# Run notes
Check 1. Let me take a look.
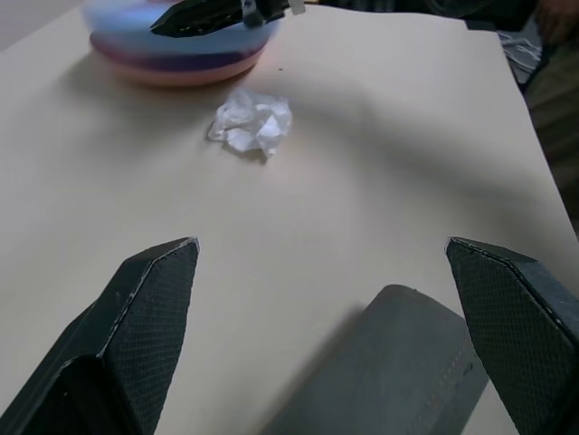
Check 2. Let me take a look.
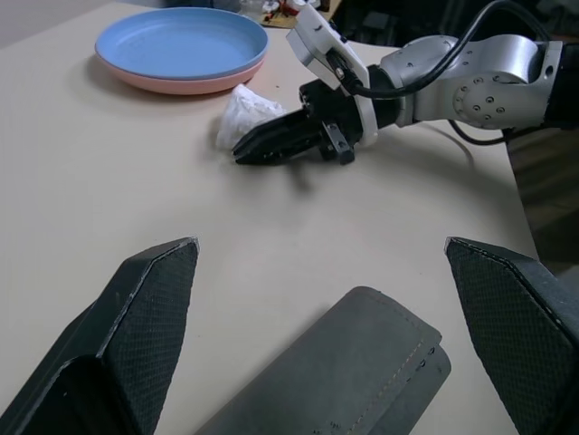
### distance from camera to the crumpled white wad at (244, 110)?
~33.3 cm

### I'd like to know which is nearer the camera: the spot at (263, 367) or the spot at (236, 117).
the spot at (263, 367)

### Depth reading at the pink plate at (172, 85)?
~36.0 cm

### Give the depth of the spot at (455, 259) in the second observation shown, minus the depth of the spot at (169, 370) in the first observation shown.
2.2 cm

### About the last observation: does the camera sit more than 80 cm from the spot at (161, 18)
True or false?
false

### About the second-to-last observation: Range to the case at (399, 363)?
~15.5 cm

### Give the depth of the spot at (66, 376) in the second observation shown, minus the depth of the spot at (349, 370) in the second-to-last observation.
-10.0 cm

